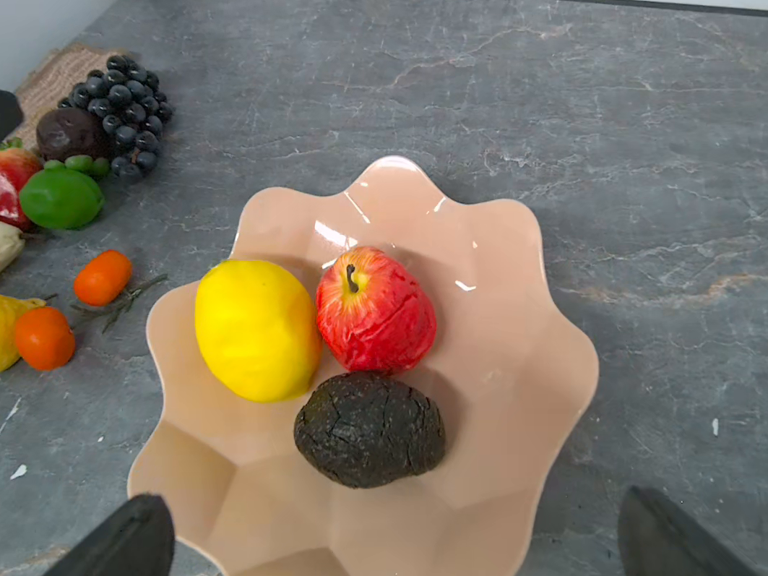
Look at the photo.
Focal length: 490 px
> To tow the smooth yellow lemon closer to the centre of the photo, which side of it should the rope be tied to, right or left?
right
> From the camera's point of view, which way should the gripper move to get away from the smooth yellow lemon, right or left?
right
